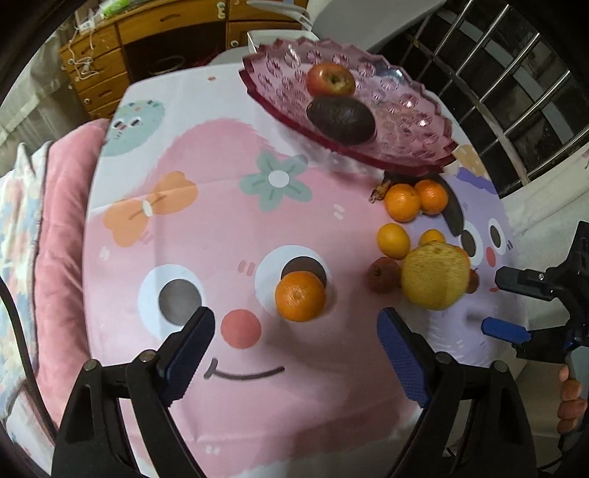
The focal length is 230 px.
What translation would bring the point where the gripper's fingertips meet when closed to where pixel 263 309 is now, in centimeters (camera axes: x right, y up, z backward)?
(-2.5, -1.7, -5.8)

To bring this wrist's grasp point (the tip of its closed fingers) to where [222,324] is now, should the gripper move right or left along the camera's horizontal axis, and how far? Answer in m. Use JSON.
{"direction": "left", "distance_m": 0.059}

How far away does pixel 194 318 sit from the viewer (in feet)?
0.315

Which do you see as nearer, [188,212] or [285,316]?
[285,316]

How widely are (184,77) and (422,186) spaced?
0.389 metres

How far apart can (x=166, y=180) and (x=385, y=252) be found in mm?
237

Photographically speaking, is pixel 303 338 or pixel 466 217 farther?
pixel 466 217

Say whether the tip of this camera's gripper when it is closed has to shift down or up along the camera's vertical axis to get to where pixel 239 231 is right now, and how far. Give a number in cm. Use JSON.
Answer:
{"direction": "up", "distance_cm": 5.1}

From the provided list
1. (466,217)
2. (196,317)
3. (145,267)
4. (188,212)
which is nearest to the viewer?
(196,317)

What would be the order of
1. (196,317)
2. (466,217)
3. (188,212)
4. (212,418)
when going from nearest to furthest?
1. (196,317)
2. (212,418)
3. (188,212)
4. (466,217)

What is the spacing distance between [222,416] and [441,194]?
0.319 meters

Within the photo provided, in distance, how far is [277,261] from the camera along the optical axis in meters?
0.202

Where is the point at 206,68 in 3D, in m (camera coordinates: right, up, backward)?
(-0.145, 0.304, -0.269)

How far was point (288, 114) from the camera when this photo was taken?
0.226 metres

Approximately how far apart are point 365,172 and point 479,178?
28.1 centimetres

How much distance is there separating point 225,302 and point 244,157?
0.495 feet

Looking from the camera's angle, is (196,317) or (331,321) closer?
(196,317)

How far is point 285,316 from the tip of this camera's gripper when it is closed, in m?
0.042

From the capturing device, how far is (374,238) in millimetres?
226

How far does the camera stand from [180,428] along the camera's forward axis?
141mm

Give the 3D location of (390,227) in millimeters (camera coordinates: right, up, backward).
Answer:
(95, 21, -205)

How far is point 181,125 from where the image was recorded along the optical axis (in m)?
0.228

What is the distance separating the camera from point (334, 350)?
0.616ft

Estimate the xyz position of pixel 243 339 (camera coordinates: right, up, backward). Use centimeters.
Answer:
(-4.2, -7.6, -17.8)

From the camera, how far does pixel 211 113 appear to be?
0.240m

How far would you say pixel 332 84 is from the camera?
0.743 feet

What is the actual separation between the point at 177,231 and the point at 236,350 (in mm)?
121
